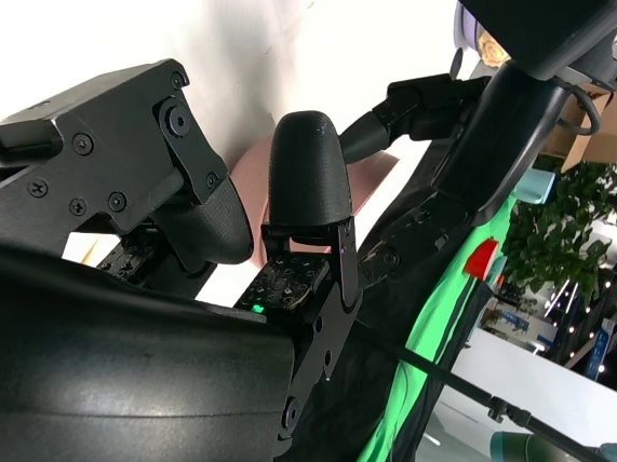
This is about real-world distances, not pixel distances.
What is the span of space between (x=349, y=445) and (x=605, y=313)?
4315 mm

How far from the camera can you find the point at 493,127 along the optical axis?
9.71 inches

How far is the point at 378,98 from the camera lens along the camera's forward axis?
0.494 m

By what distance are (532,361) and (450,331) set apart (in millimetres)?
786

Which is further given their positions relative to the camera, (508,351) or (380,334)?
(508,351)

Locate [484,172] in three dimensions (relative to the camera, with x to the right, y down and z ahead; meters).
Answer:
(0.104, -0.035, 0.252)

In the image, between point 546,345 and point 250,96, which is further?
point 546,345

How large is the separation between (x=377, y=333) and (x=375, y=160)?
0.512 metres

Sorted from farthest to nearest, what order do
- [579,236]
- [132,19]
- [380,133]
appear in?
1. [579,236]
2. [380,133]
3. [132,19]

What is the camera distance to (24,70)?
18.3 centimetres

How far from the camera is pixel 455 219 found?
0.269m

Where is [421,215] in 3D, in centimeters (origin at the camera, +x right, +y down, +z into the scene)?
(7.4, -1.0, 27.8)

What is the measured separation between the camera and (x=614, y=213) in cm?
288.6

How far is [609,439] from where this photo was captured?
1.386 m

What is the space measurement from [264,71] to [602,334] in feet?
15.770

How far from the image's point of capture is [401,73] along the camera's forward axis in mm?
521

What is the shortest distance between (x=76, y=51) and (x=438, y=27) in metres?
0.486

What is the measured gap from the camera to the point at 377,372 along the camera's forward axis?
2.447 ft

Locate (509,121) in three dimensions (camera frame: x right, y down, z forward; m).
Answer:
(0.114, -0.062, 0.243)

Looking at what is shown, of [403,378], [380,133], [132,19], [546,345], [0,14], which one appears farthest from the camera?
[546,345]

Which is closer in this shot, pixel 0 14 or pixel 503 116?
pixel 0 14

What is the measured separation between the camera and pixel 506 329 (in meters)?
4.618

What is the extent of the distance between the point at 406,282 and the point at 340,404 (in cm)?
25.7
